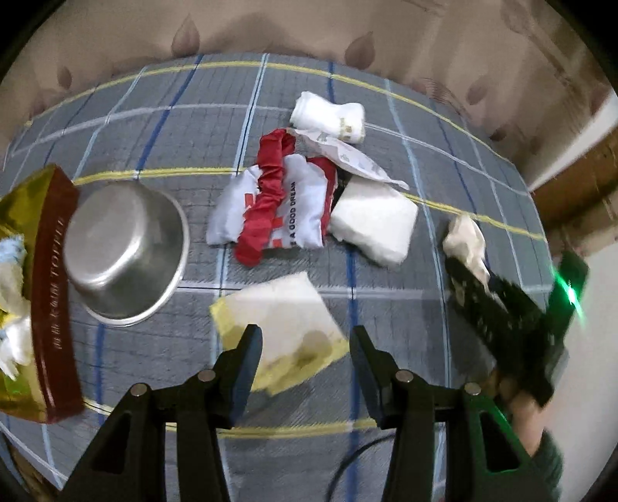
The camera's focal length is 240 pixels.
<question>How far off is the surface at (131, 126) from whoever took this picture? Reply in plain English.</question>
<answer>The camera sees the surface at (131, 126) at a depth of 0.191 m.</answer>
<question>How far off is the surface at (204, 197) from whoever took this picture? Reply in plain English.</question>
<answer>The camera sees the surface at (204, 197) at a depth of 0.187 m.</answer>
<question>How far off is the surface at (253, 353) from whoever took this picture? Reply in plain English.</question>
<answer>The camera sees the surface at (253, 353) at a depth of 0.102 m.</answer>
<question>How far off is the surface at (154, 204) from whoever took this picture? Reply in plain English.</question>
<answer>The camera sees the surface at (154, 204) at a depth of 0.144 m.</answer>
